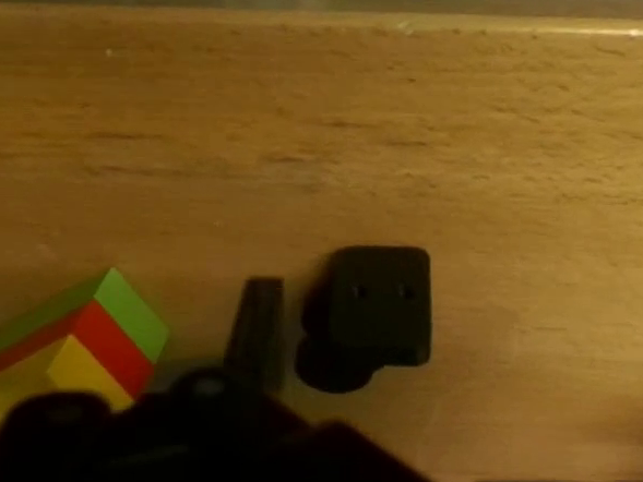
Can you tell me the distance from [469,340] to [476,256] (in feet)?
0.110

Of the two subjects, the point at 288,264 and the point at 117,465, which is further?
the point at 288,264

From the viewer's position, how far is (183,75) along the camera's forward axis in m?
0.238

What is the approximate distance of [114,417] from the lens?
11.3 centimetres

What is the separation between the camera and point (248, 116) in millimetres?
242

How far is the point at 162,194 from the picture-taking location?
25.8 cm

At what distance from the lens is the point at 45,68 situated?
0.241m

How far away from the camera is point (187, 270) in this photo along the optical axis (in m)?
0.272

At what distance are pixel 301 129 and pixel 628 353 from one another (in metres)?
0.136

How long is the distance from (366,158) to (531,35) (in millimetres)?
61

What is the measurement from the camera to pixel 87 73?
241 mm

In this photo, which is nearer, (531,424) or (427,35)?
(427,35)

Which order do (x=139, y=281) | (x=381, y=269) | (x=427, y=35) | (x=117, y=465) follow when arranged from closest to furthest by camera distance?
(x=117, y=465) → (x=427, y=35) → (x=381, y=269) → (x=139, y=281)

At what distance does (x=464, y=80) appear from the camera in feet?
0.756

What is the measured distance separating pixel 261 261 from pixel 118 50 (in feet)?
0.266

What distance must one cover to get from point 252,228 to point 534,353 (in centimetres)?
10.6

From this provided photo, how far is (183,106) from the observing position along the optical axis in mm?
243

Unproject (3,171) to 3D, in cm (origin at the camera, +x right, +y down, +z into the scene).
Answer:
(-10.2, -2.2, 26.0)

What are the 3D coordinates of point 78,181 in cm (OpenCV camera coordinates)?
(-7.8, -1.9, 25.9)

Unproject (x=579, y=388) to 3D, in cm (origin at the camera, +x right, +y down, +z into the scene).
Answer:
(9.1, 5.2, 28.2)

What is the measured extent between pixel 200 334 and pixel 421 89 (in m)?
0.117

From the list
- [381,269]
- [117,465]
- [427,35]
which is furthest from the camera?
[381,269]

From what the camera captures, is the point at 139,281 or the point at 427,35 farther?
the point at 139,281
